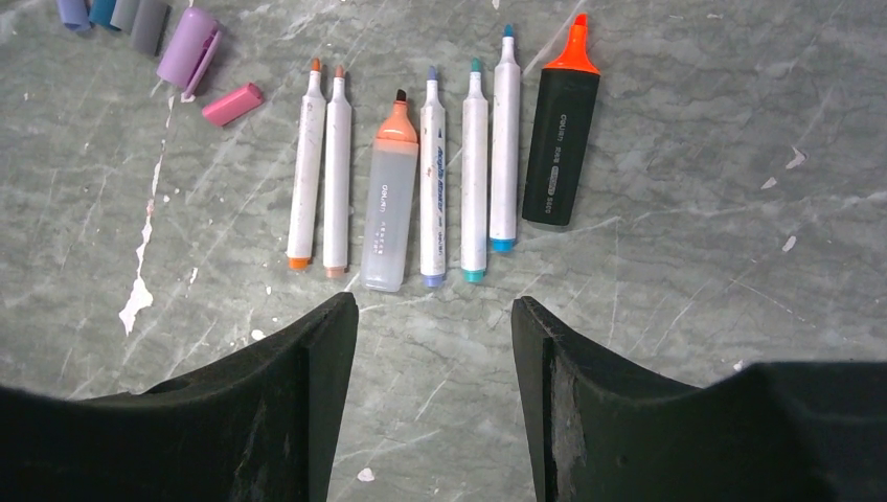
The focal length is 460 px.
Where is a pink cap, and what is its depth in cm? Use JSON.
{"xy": [235, 104], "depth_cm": 24.2}
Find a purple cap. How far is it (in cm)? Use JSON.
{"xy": [192, 47], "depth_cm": 23.1}
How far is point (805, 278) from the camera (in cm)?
22.3
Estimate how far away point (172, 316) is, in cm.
27.6
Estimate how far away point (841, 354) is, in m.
0.23
